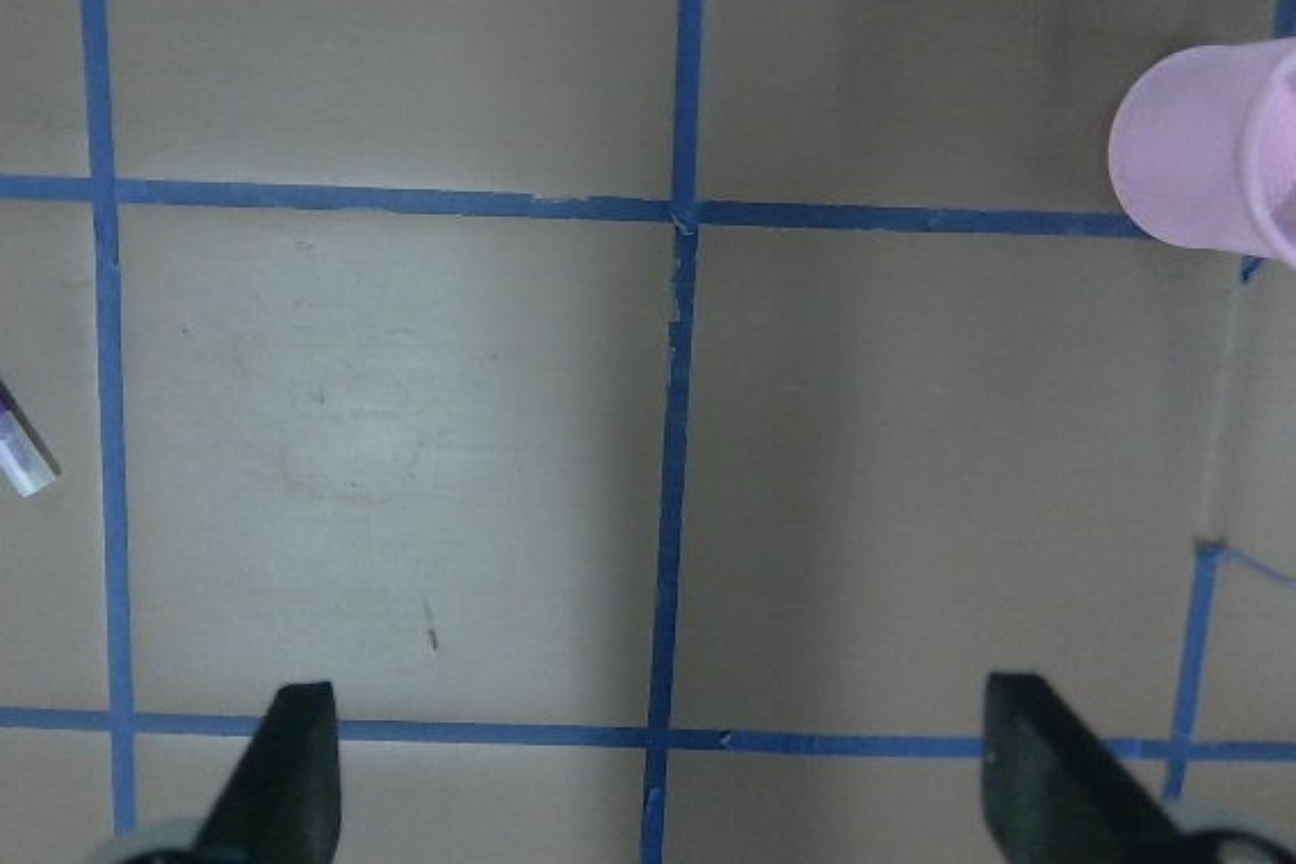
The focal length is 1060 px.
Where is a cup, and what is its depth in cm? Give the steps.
Pixel: (1201, 144)
Edge pixels: (1202, 49), (1202, 247)
Apparent size = 247 - 49 = 198 px
Physical size ≈ 7.5 cm
Depth = focal length * physical size / apparent size = 1060 * 7.5 / 198 = 40.2 cm
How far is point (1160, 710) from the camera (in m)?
0.48
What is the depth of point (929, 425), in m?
0.46
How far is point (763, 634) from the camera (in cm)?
47.4
